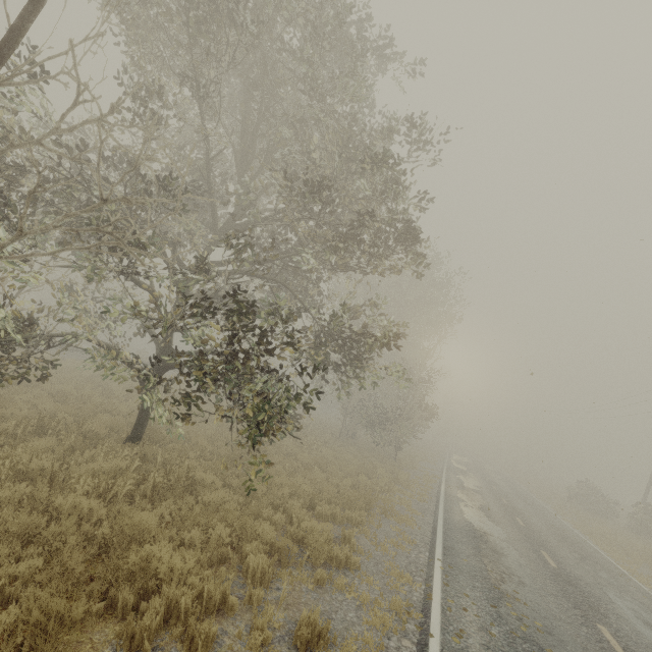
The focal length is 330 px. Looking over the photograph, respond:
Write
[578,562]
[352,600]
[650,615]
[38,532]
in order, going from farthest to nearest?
[578,562]
[650,615]
[352,600]
[38,532]

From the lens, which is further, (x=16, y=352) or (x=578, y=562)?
(x=16, y=352)

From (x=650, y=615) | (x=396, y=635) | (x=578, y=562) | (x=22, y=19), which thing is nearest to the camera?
(x=22, y=19)

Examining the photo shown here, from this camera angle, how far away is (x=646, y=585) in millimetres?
12766

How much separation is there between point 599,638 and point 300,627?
7.06 m

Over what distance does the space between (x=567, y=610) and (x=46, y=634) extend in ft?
34.4

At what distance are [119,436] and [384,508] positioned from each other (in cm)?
908

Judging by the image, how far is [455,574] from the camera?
8.18 m

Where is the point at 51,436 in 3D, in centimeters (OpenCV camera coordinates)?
(-714, 287, 848)

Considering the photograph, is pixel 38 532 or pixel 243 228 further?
pixel 243 228

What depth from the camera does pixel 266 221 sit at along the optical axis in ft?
37.3

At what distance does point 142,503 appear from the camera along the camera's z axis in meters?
6.36

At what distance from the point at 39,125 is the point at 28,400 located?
30.3 feet

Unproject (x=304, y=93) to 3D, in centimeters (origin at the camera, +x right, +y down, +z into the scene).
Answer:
(-64, -683, 956)

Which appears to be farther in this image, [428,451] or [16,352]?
[428,451]

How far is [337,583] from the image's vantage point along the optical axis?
638 cm

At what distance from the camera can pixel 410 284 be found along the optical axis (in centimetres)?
2630

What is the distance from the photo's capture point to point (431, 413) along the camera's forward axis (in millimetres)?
24703

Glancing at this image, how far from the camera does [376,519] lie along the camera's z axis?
10.9 meters

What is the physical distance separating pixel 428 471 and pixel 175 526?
22.0 m

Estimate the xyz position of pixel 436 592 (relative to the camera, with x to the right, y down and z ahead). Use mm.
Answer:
(2393, 5768, 7059)

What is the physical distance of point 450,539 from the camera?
34.8ft

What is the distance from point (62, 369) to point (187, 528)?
648 inches
